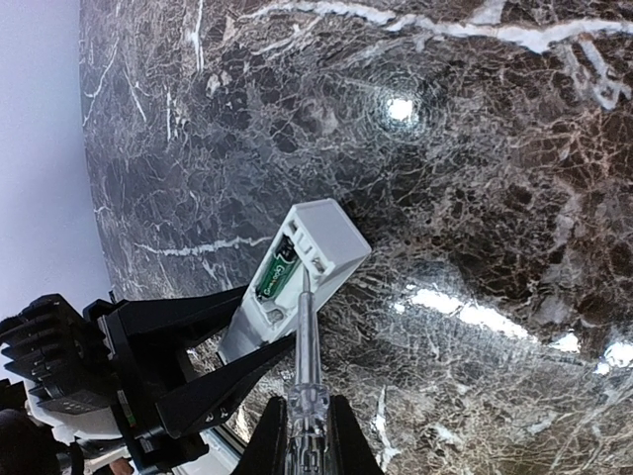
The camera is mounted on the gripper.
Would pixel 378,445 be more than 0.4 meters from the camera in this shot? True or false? False
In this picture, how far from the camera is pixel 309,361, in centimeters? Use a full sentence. From where the picture was taken, pixel 309,361 is about 9.8 centimeters away.
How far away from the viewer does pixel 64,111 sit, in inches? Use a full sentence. Along the camera's viewing axis, pixel 64,111 is 19.2 inches out.
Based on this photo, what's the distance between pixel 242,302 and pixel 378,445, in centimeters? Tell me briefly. Straight-line distance, pixel 242,302 to pixel 378,445: 11.2 centimeters.
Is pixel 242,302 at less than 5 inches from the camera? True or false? False
